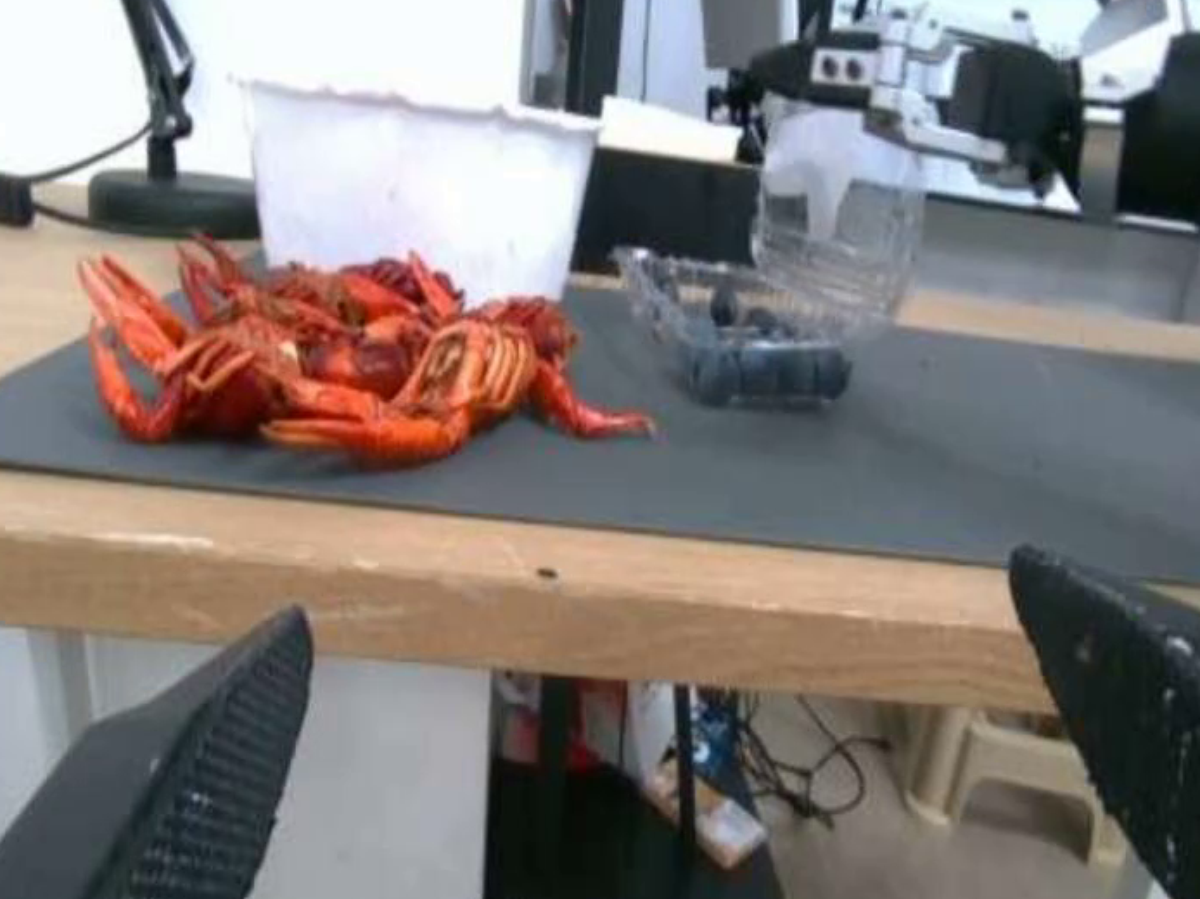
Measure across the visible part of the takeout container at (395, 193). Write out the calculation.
Physical size ≈ 18.9 cm
Edge pixels: (254, 180), (579, 211)
Size in pixels = √((579 - 254)² + (211 - 180)²) = 326 px
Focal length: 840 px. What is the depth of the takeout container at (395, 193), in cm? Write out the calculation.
Distance from the camera = focal length · physical size / size in pixels = 840 · 18.9 / 326 = 48.7 cm
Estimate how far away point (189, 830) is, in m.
0.083
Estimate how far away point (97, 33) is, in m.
0.796
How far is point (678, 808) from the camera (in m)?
1.241
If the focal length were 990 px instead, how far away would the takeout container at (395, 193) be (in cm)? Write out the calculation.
Distance from the camera = focal length · physical size / size in pixels = 990 · 18.9 / 326 = 57.4 cm
